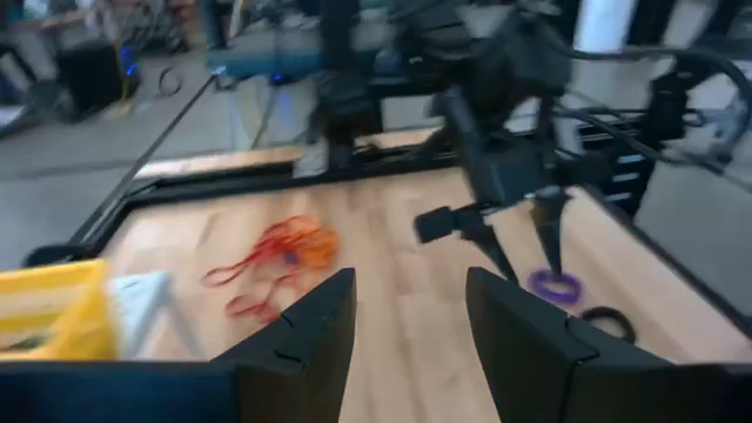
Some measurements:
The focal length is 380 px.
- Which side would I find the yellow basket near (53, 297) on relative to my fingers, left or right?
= left
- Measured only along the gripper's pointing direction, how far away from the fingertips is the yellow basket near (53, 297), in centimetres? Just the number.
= 8.6
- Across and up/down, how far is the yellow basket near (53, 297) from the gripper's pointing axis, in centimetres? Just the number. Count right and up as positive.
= [-19.4, -6.0]
